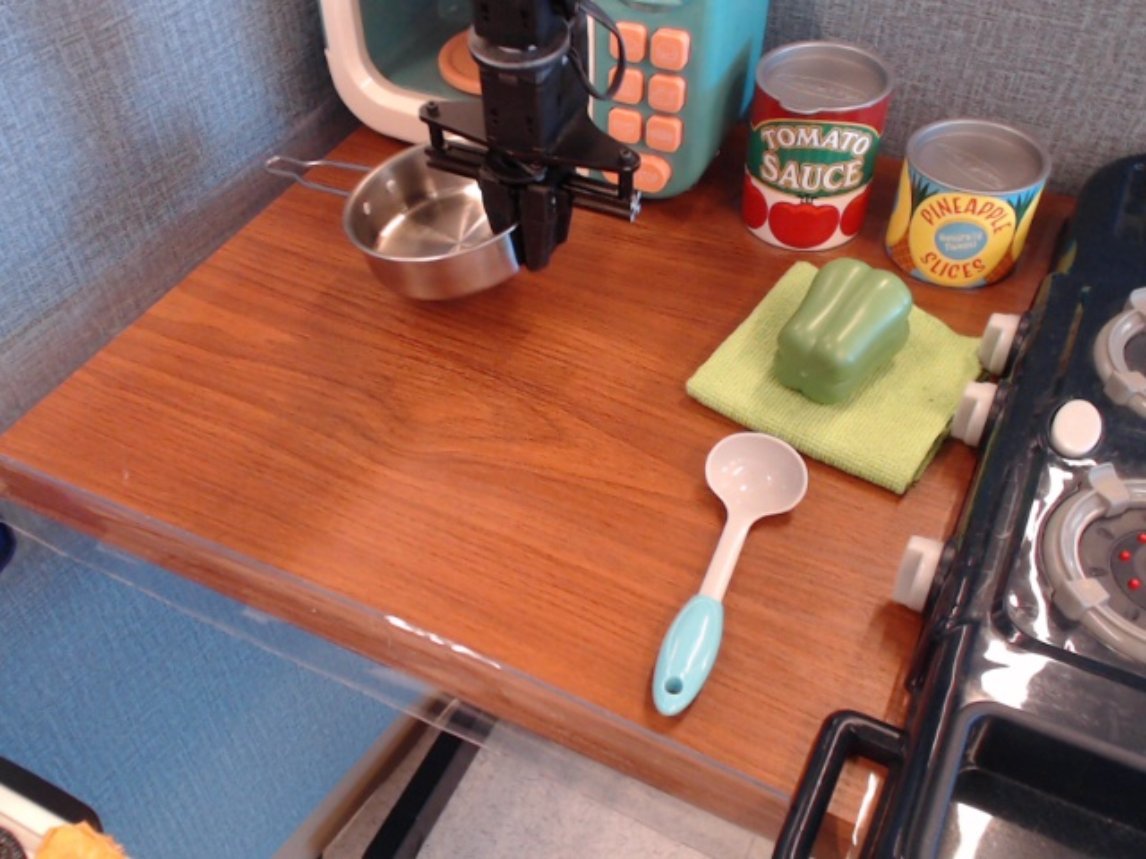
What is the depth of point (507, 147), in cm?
45.7
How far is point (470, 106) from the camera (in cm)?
47.5
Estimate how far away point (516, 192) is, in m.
0.490
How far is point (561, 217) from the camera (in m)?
0.475
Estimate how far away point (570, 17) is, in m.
0.412
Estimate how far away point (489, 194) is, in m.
0.478
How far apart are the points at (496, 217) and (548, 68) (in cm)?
8.4
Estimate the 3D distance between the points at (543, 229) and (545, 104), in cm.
6.1
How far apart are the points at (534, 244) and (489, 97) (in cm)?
7.3
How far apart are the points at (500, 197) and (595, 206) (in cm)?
4.2
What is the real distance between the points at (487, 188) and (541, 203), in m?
0.026
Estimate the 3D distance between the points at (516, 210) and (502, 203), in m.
0.018
